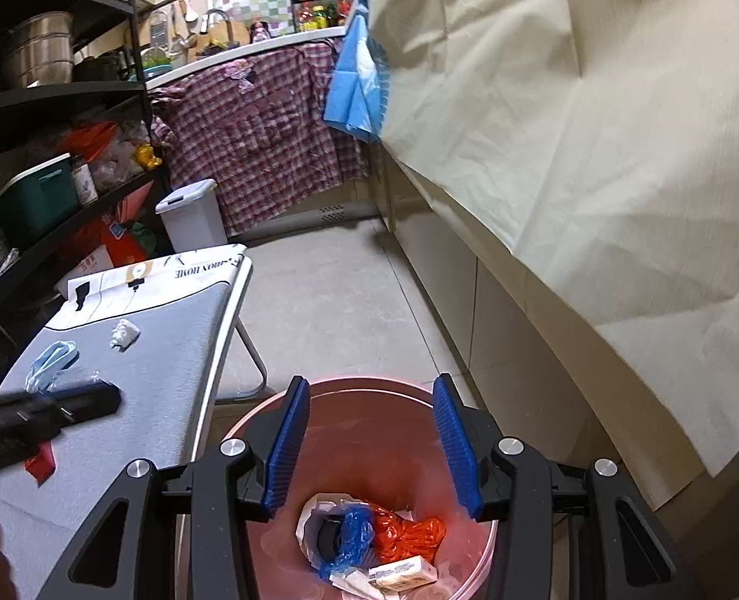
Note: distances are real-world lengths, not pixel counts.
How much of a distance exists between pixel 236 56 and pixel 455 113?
3.805 feet

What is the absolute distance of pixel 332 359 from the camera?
759mm

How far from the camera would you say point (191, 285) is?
449 mm

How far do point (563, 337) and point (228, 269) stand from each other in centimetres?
44.5

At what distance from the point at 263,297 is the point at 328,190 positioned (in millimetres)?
558

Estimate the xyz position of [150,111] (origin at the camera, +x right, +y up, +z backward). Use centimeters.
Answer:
(-84.9, 73.8, -92.9)

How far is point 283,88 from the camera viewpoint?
102.2 centimetres

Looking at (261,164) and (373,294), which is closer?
(373,294)

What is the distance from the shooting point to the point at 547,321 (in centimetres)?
15.1

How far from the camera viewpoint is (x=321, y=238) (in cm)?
132.1

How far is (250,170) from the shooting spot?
117.1 cm

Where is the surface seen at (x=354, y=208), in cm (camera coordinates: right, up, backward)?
(-6.5, 39.5, -139.1)

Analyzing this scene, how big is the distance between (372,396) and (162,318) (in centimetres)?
29.9

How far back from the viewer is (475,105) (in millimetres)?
205

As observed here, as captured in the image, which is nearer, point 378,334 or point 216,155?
point 378,334

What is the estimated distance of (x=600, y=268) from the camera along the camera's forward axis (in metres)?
0.096

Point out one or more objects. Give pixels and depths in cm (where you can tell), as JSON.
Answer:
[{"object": "tissue pack", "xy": [404, 573], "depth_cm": 30.0}, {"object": "pink bin", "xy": [471, 588]}]

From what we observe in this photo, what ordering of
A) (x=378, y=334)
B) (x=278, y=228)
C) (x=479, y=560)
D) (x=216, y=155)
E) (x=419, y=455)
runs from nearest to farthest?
(x=479, y=560) < (x=419, y=455) < (x=378, y=334) < (x=216, y=155) < (x=278, y=228)
